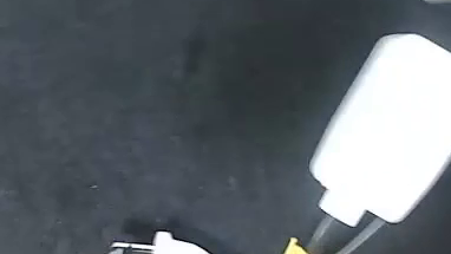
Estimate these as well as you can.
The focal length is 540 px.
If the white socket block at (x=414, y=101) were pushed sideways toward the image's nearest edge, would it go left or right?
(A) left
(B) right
B
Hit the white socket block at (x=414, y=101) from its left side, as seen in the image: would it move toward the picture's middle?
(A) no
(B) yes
A
